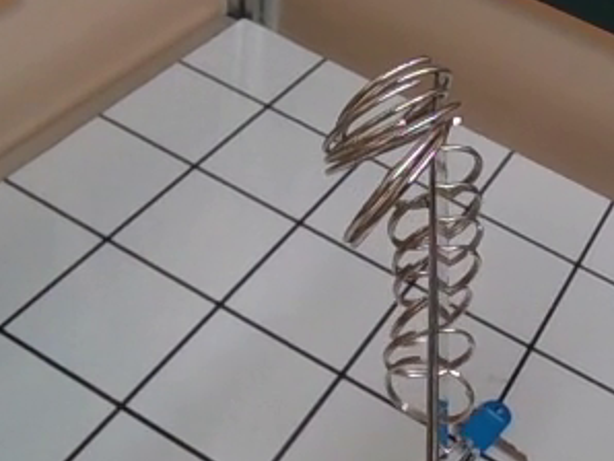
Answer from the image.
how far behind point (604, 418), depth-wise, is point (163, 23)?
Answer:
25.4 centimeters
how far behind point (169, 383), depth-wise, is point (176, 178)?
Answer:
13.0 centimeters
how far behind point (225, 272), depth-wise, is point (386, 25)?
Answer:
20.1 centimeters
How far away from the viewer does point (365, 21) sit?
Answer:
81.5 centimeters
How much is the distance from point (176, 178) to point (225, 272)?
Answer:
10.5 centimeters
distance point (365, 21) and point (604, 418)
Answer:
45.9 centimeters
